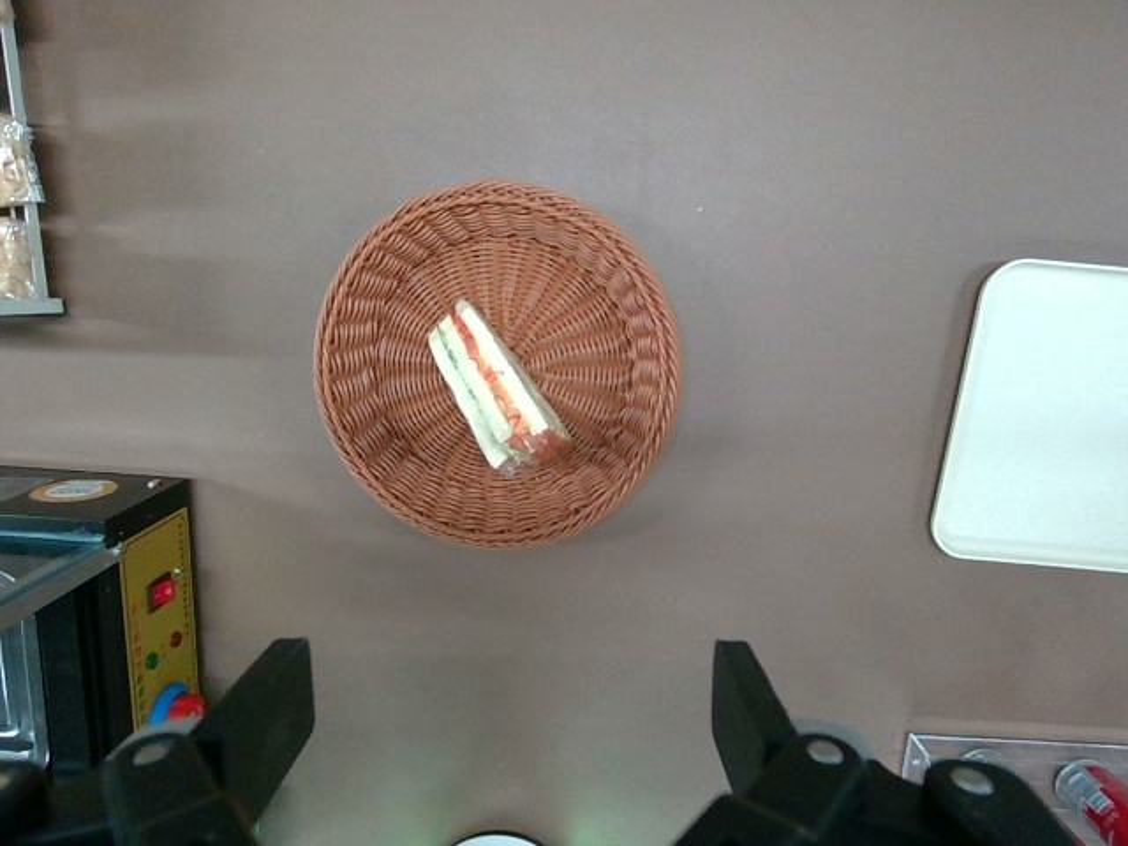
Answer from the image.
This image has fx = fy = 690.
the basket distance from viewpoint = 0.59 m
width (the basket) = 0.29 m
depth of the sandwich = 0.51 m
